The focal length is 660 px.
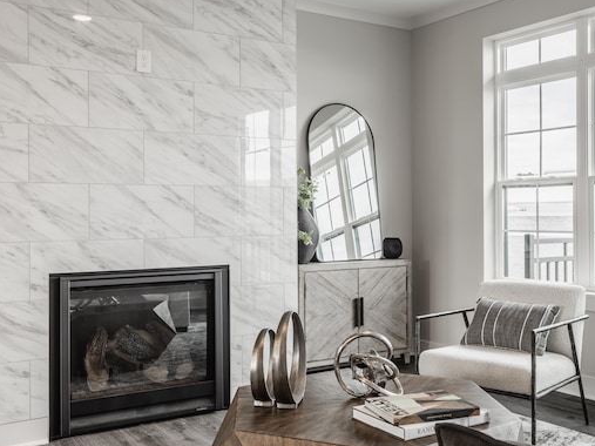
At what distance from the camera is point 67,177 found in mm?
3480

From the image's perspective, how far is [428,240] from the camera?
17.1 feet

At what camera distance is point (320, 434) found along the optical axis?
217 centimetres

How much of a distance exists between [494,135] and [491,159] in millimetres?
173

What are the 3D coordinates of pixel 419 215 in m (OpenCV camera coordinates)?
(0.98, -0.06, 5.32)

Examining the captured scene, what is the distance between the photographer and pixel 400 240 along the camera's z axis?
5319 millimetres

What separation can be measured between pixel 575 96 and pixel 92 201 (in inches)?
119

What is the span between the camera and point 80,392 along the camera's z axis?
351 centimetres

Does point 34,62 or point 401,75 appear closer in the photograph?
point 34,62

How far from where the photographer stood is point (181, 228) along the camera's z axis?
3.80 metres

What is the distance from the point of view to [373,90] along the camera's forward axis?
17.1 feet

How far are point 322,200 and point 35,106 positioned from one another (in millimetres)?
2204

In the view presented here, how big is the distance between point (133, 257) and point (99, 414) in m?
0.85

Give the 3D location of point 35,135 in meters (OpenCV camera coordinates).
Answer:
(-1.33, -0.44, 3.40)

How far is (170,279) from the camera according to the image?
12.2ft

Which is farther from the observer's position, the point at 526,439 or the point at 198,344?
the point at 198,344

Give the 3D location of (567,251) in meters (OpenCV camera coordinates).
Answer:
(1.76, 0.19, 4.27)

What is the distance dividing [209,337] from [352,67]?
243 cm

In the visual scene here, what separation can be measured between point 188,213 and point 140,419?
45.6 inches

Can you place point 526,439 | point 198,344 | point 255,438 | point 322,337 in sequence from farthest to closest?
point 322,337 > point 198,344 > point 526,439 > point 255,438

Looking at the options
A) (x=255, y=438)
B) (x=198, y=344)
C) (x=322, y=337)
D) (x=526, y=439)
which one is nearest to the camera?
(x=255, y=438)

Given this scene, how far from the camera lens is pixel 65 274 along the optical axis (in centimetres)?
345

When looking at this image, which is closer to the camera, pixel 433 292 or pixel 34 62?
pixel 34 62
